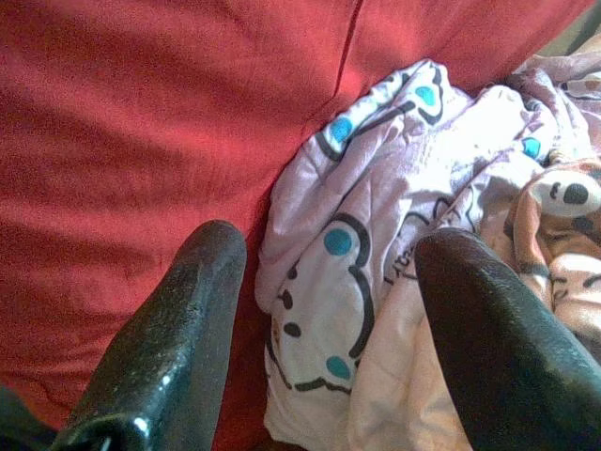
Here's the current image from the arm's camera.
Prompt: Given the red pillow near (x=142, y=142) and the spot at pixel (x=292, y=200), return the one closer to the camera. Answer in a sentence.
Response: In this photo, of the red pillow near (x=142, y=142) and the spot at pixel (x=292, y=200), the one closer to the camera is the red pillow near (x=142, y=142).

Prompt: As seen in the photo, which lies farther from the camera: the spot at pixel (x=432, y=74) or the spot at pixel (x=201, y=116)? Answer in a sentence.
Response: Between the spot at pixel (x=201, y=116) and the spot at pixel (x=432, y=74), the one that lies farther from the camera is the spot at pixel (x=432, y=74).

Prompt: Does the spot at pixel (x=547, y=93) lie beyond 340 mm of the camera?
Response: Yes

Prompt: Say whether the spot at pixel (x=119, y=251) sits closer to the lens than the spot at pixel (x=132, y=114) does.
Response: No

Prompt: Guess how far the spot at pixel (x=570, y=119) is from the lens. No need to be exact. Answer in a sentence.
Response: From where the picture was taken, the spot at pixel (x=570, y=119) is about 573 mm away.

